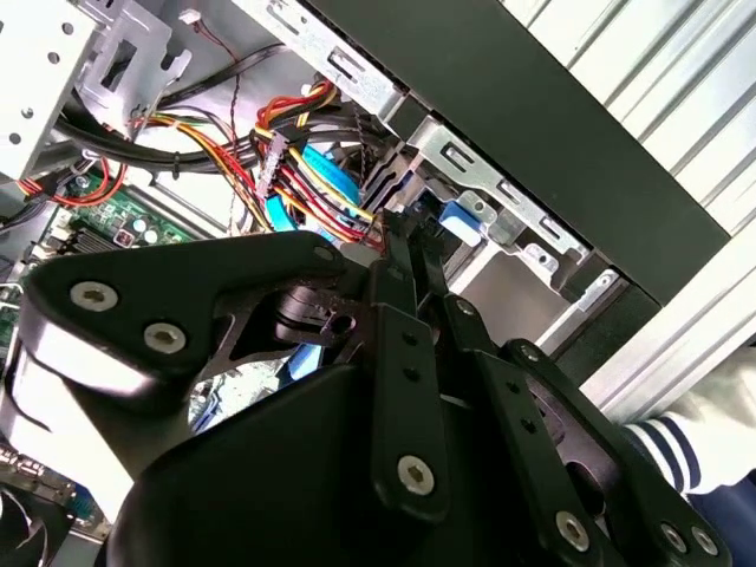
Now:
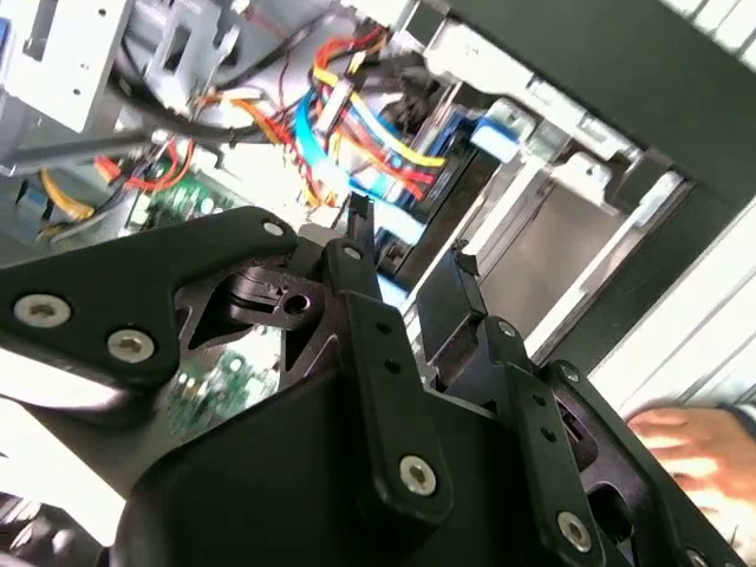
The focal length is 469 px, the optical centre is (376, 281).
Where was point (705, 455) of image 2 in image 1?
hidden
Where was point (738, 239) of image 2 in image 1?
hidden
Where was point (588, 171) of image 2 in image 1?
[541, 259]
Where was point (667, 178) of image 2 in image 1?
[606, 275]
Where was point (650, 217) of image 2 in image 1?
[589, 306]
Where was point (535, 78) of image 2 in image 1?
[505, 181]
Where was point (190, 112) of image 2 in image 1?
[129, 132]
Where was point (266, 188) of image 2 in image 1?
[206, 210]
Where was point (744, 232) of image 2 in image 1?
hidden
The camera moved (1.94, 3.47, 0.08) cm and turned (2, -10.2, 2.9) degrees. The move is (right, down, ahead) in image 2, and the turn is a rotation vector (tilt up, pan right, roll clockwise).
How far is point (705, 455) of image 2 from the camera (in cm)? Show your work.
Same point in image 1: hidden, so can't triangulate
Depth by eye ≈ 35.7 cm
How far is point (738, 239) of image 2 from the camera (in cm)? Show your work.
Same point in image 1: hidden, so can't triangulate
Depth by eye ≈ 33.7 cm
